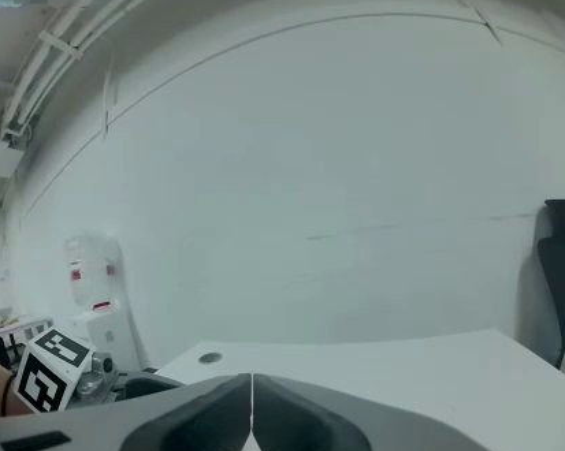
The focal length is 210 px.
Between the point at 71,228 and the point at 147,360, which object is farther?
the point at 71,228

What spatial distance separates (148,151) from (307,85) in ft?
2.873

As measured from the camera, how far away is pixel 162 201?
3.145 feet

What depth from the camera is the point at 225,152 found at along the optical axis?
0.904m

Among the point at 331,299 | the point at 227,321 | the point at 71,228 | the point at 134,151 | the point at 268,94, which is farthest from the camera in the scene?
the point at 71,228

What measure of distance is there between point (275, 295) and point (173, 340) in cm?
63.5

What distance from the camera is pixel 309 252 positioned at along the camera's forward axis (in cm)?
77.6

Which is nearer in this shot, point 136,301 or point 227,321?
point 227,321

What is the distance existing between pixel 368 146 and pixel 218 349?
883 mm

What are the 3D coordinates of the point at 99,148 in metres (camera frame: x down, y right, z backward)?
(-0.630, -1.278, -1.160)

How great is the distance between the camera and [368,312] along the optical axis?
0.702 meters

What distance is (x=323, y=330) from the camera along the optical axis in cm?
72.8

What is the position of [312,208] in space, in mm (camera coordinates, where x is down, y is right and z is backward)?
(-66, 114, -794)

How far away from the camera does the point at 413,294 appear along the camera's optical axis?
26.54 inches

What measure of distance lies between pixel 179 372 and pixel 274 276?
0.488 m

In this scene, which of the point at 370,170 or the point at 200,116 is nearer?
the point at 370,170

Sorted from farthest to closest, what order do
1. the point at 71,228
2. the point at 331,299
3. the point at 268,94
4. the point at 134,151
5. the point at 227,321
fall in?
the point at 71,228
the point at 134,151
the point at 268,94
the point at 227,321
the point at 331,299

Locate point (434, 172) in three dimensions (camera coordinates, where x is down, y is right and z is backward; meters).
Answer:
(-0.216, 0.566, -0.709)

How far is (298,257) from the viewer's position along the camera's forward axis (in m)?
0.784

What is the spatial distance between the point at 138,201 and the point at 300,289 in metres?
0.974

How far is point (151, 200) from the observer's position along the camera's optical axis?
0.979 meters

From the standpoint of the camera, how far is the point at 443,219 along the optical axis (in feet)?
2.239

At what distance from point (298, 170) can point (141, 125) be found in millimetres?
1009
